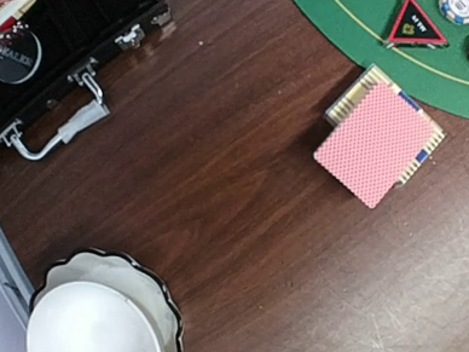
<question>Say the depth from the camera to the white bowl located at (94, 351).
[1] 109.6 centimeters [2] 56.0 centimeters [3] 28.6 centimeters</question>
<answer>[3]</answer>
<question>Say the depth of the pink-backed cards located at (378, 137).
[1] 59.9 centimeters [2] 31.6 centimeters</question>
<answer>[2]</answer>
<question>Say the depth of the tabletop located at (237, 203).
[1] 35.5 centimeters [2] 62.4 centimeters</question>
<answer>[1]</answer>
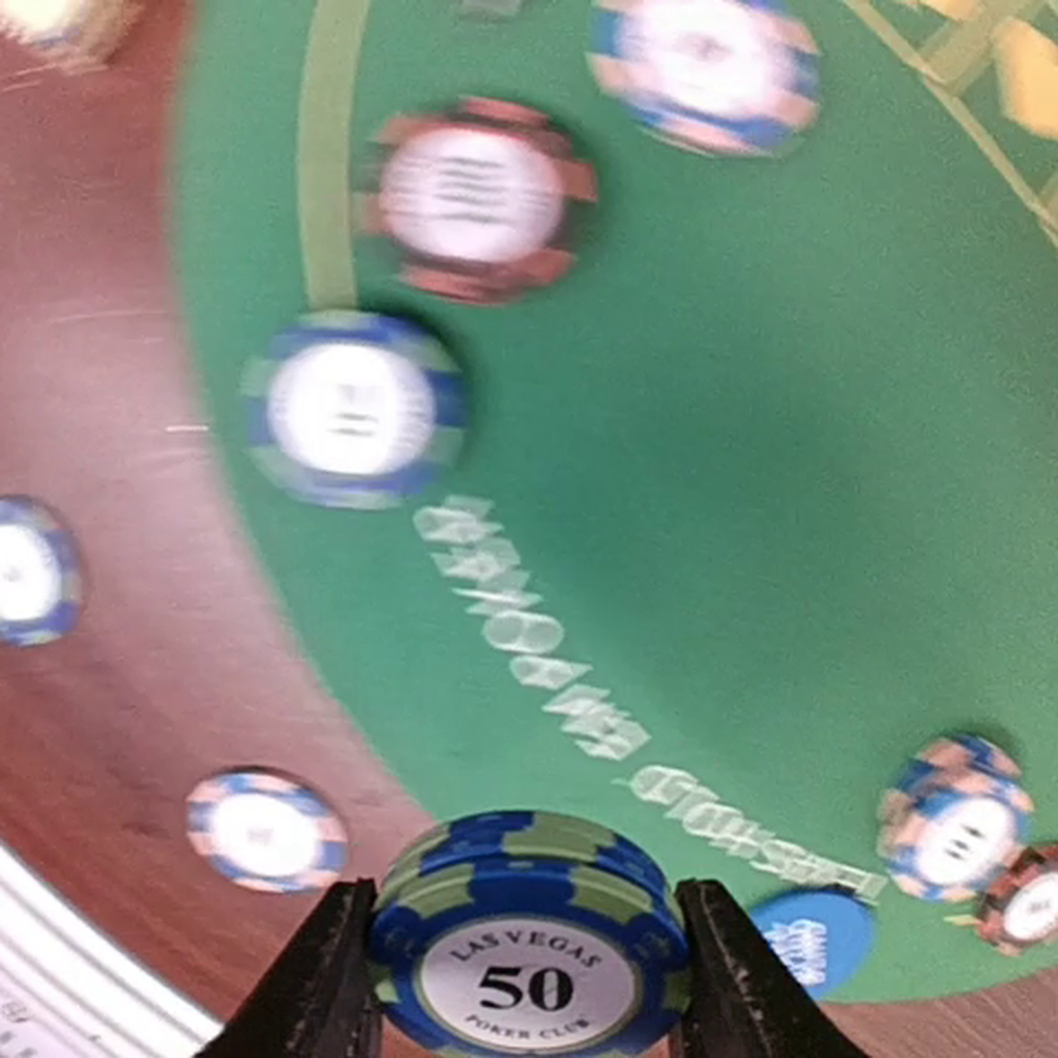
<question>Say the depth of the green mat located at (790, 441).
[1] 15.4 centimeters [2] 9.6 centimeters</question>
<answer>[1]</answer>
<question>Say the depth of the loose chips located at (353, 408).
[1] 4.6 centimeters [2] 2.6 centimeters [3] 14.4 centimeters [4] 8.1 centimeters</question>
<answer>[3]</answer>
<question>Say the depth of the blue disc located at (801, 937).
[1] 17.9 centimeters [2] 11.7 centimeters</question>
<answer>[1]</answer>
